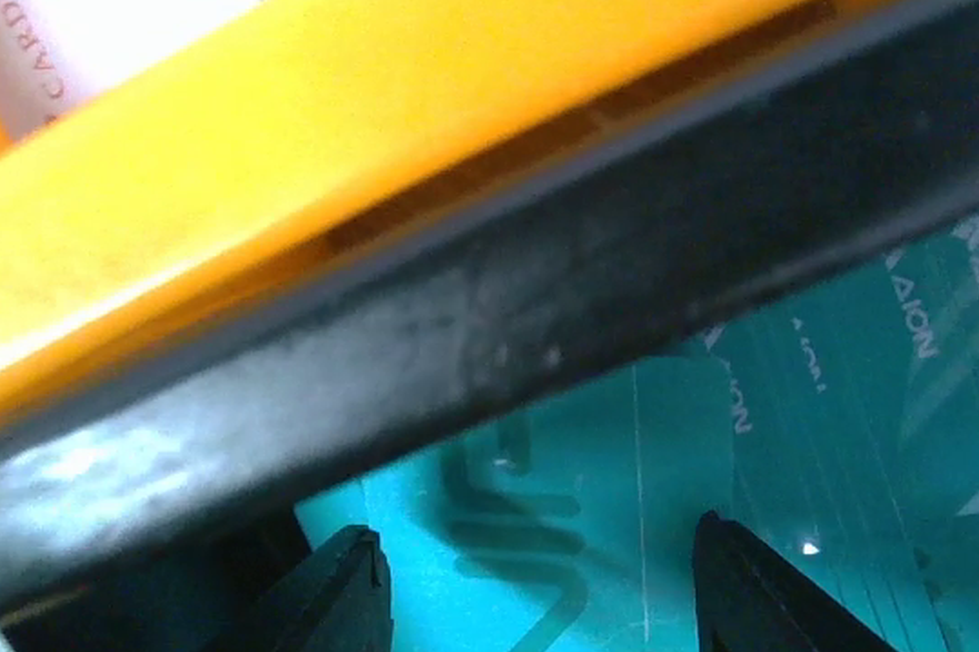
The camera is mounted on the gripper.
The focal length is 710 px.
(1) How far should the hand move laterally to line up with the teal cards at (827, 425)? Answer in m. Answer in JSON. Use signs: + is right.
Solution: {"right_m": 0.038}
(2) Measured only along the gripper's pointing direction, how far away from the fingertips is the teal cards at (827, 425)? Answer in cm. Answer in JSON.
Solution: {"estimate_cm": 0.8}
